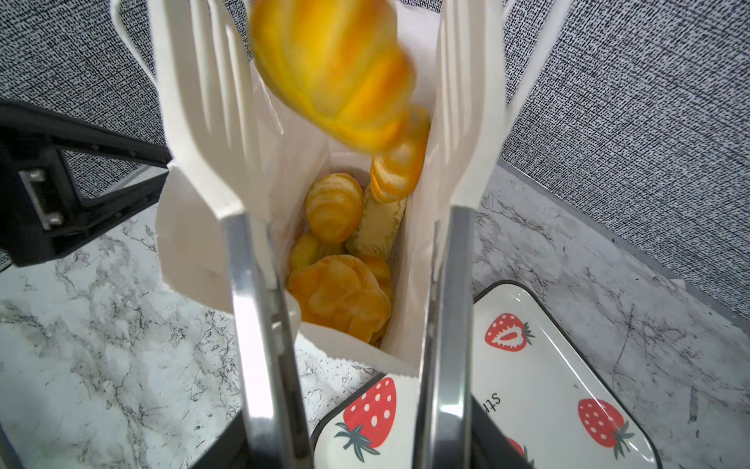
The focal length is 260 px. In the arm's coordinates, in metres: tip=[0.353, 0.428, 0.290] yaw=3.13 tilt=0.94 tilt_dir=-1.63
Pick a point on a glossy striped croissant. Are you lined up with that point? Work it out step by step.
Glossy striped croissant: at (332, 69)
Going straight down, the gripper lands at: (348, 371)
Gap right in the image: about -0.013 m
Gap up in the image: about 0.102 m
Image right, in the arm's axes = (cos(yaw), sin(yaw)) = (cos(3.13), sin(3.13)) = (-1.000, 0.012)
Image up, in the arm's axes = (-sin(yaw), cos(yaw)) = (-0.012, -1.000)
Move = gap right * image right + gap up * image up = -0.013 * (-1.000, 0.012) + 0.102 * (-0.012, -1.000) = (0.012, -0.102) m
New position = tip + move = (0.353, 0.428) + (0.012, -0.102) = (0.365, 0.326) m
Distance to move = sqrt(0.012^2 + (-0.102)^2) = 0.103 m
Lined up (within 0.02 m)? 0.103 >= 0.02, so no
